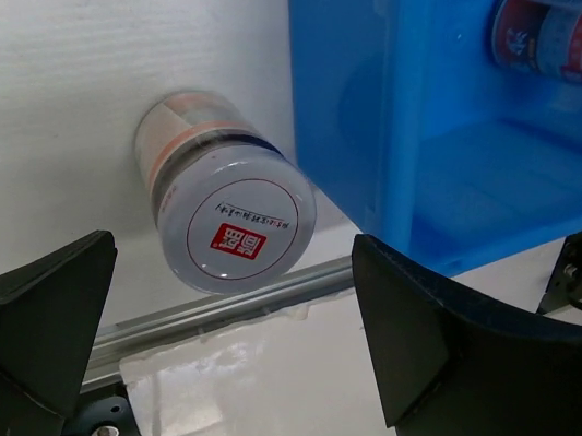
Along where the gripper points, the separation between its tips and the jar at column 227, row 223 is 10 millimetres.
